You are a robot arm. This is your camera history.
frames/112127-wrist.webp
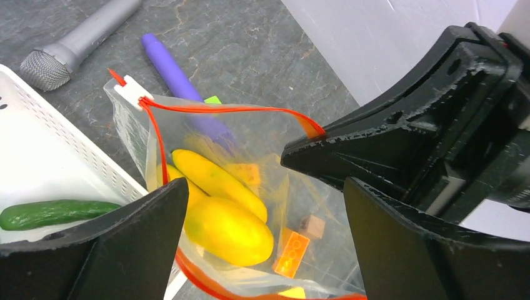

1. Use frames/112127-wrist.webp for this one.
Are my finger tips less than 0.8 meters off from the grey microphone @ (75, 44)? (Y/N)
Y
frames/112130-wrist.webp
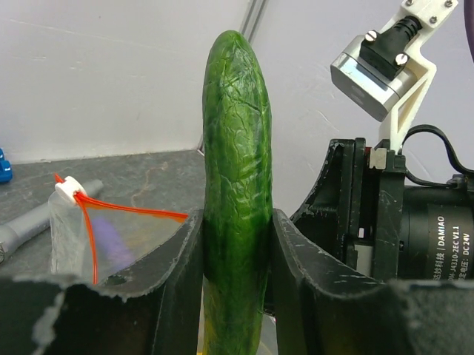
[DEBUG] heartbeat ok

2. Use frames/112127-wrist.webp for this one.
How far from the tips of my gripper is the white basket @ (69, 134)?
0.263 meters, roughly.
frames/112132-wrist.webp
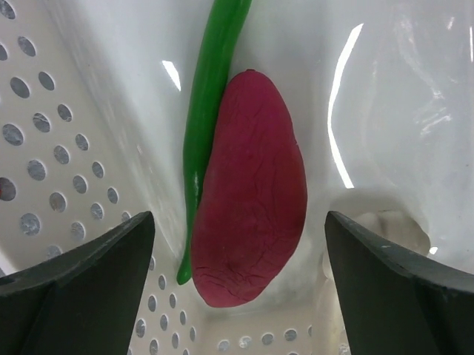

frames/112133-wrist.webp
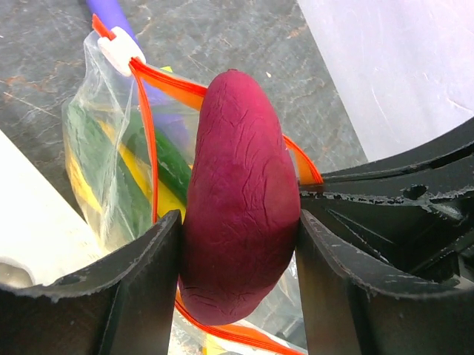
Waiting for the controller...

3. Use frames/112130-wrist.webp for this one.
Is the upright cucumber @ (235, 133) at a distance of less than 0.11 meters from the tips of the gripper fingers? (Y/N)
Y
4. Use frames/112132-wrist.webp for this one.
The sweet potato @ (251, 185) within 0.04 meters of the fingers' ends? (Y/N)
Y
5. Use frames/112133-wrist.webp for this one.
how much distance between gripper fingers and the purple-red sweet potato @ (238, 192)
Looks like 0.032 meters.
